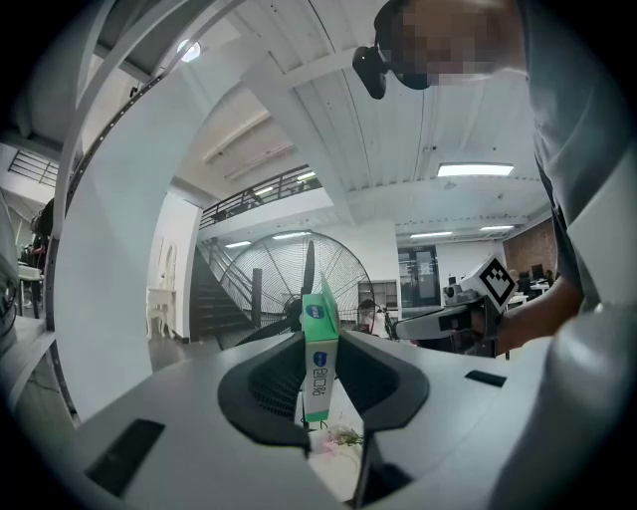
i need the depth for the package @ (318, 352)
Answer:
91 mm
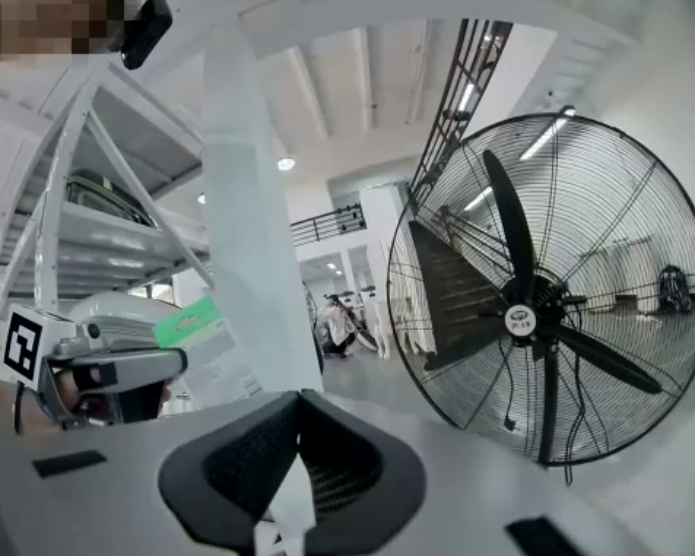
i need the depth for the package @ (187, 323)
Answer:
168 mm
